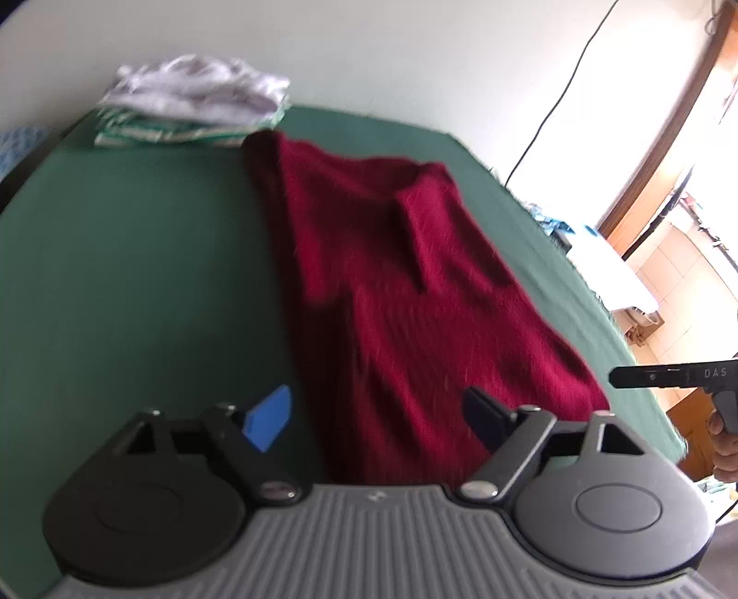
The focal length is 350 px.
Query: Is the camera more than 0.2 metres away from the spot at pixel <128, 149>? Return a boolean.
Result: true
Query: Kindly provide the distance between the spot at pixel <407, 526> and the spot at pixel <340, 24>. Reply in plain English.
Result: About 0.729 metres apart.
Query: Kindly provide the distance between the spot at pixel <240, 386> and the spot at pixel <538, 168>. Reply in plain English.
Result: Around 1.028 metres.
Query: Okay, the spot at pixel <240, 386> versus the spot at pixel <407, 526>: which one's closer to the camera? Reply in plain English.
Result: The nearer one is the spot at pixel <407, 526>.
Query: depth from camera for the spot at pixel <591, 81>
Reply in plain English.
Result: Its depth is about 0.680 metres.
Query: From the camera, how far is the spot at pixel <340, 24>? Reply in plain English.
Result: Approximately 0.486 metres.
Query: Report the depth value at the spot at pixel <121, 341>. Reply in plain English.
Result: Close to 0.189 metres.
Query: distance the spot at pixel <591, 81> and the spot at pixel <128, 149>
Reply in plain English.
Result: Close to 1.092 metres.
